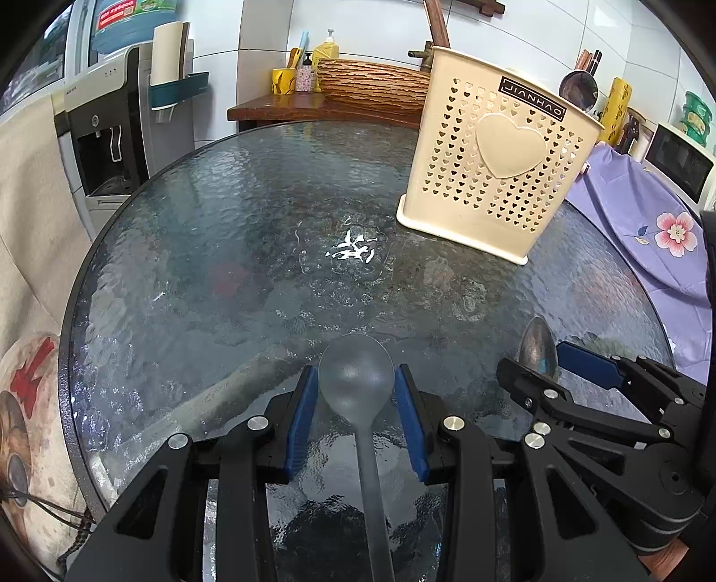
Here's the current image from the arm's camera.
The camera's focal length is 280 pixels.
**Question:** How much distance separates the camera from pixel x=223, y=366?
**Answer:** Maybe 12.9 centimetres.

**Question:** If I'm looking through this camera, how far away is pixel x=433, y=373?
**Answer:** Its depth is about 14.5 centimetres.

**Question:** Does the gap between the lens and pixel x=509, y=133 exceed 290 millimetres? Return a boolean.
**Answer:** false

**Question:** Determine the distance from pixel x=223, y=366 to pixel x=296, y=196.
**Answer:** Estimated: 18.0 centimetres.

